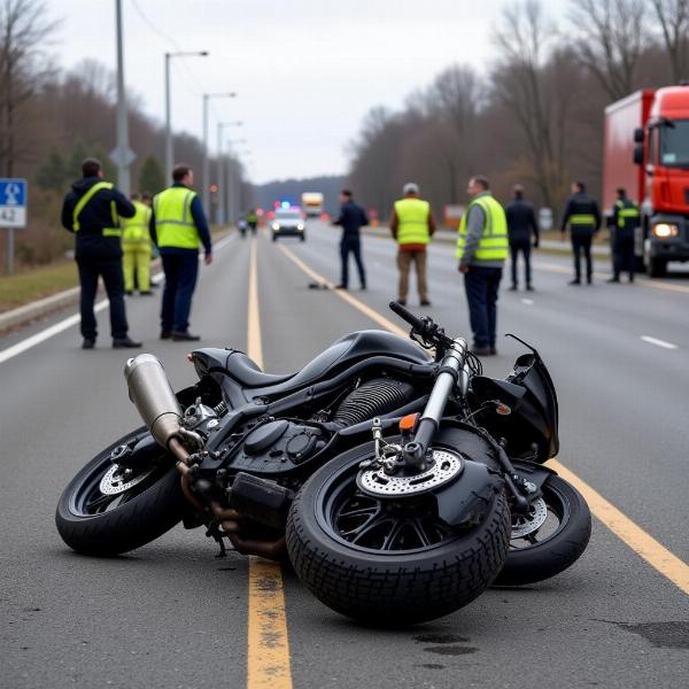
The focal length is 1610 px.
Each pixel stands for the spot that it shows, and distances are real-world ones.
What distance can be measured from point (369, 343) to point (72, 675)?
201 centimetres

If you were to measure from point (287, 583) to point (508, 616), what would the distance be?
0.96 metres

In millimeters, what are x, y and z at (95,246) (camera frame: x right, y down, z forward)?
(-2678, -1058, 17312)

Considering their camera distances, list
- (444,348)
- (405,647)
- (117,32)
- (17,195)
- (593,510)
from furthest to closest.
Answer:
(117,32), (17,195), (593,510), (444,348), (405,647)

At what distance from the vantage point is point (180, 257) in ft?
60.4

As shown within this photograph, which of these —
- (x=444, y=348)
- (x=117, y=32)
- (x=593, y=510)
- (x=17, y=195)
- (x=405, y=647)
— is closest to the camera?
(x=405, y=647)

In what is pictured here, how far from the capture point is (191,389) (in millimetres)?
7016

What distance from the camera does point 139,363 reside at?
697 centimetres

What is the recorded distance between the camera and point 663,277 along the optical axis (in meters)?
34.8

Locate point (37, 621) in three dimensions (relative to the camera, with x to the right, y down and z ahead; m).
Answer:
(-1.08, 0.97, 5.62)

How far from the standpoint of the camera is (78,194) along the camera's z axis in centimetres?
1727

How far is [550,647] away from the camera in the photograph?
206 inches

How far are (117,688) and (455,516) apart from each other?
1199 mm

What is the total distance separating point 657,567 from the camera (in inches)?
254

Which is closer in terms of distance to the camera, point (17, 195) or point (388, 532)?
point (388, 532)

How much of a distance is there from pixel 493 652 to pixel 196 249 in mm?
13805

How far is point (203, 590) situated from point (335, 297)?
21.6 metres

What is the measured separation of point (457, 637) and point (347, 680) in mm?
607

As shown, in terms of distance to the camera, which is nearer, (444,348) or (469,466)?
(469,466)

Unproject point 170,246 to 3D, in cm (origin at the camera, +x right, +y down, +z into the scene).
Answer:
(-198, -112, 1833)

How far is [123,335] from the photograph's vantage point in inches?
698

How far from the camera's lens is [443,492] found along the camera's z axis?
523 cm
